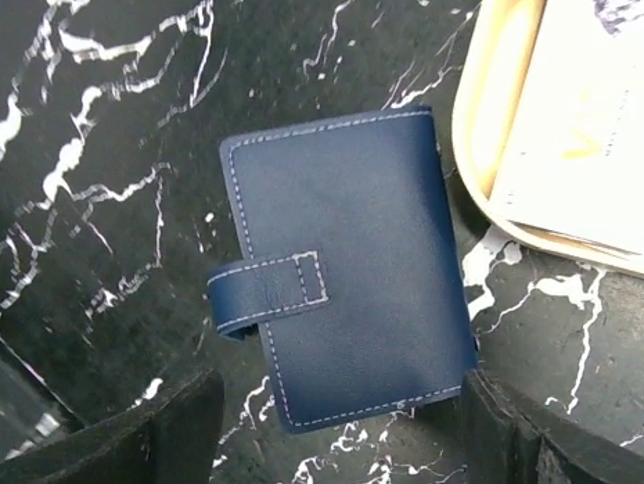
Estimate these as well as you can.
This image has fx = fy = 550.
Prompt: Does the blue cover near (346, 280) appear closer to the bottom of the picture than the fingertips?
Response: No.

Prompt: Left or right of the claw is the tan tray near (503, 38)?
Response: Right.

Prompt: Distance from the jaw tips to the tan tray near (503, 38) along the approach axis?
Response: 4.0 in.

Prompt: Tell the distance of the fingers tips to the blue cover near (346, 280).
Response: 1.9 in.

